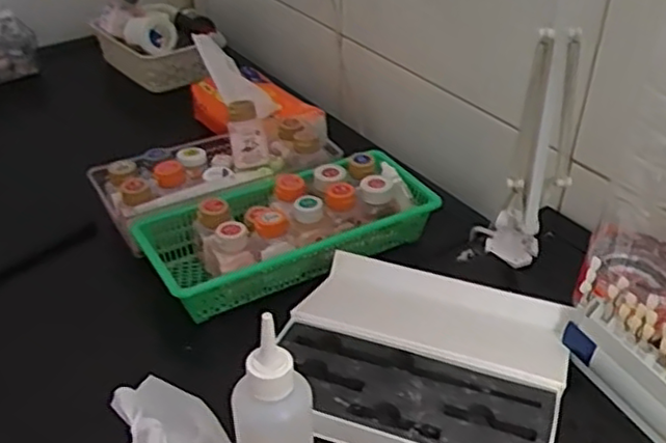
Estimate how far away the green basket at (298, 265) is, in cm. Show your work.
Edge pixels: (161, 280), (420, 180)
True span ≈ 29.5 cm
Span in pixels = √((420 - 161)² + (280 - 180)²) = 278 px
Focal length ≈ 710 px
Distance = focal length × true span / span in pixels = 710 × 29.5 / 278 = 75.3 cm
